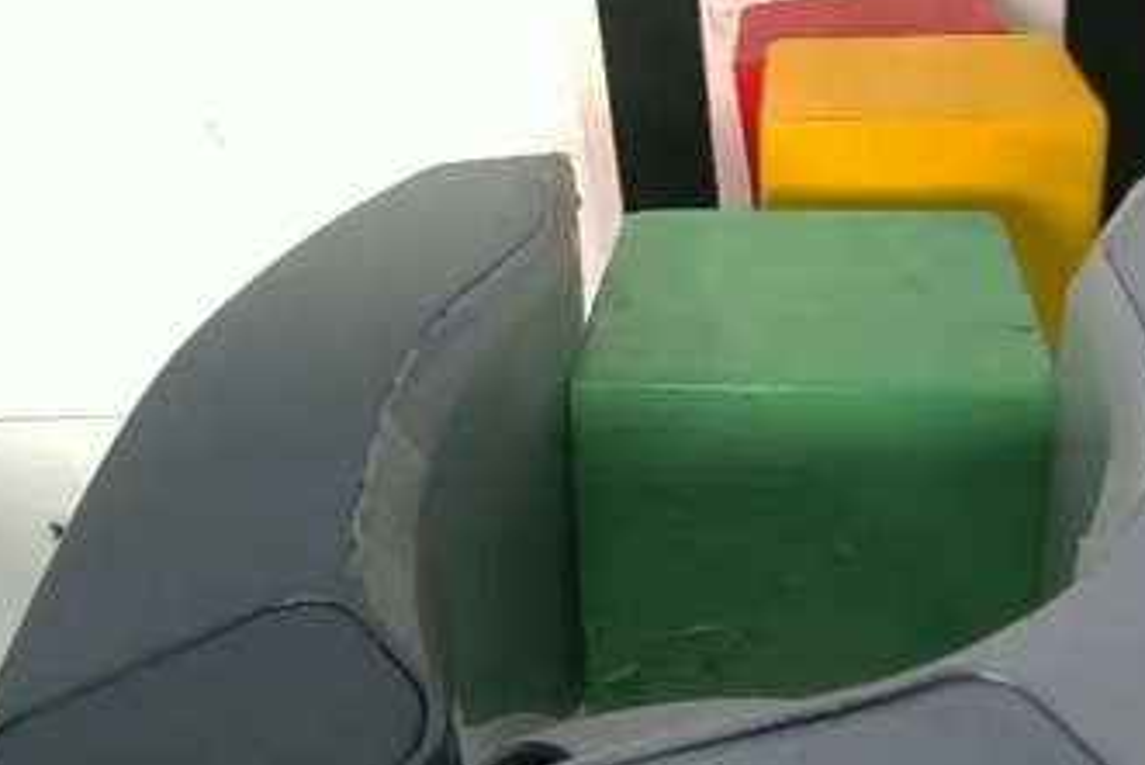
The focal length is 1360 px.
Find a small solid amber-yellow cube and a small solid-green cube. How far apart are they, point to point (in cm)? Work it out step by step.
Small solid amber-yellow cube: at (987, 122), depth ≈ 15.6 cm
Small solid-green cube: at (811, 396), depth ≈ 11.2 cm
Gap across the image ≈ 4.0 cm
Depth gap = 15.6 - 11.2 = 4.4 cm
Straight-line distance = sqrt(gap across the image^2 + depth gap^2) = sqrt(4.0^2 + 4.4^2) = 5.9 cm
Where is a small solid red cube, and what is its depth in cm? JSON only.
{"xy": [942, 1], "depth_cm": 22.2}
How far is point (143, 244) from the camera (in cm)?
27.3
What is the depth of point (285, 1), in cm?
24.7
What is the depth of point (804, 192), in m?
0.162
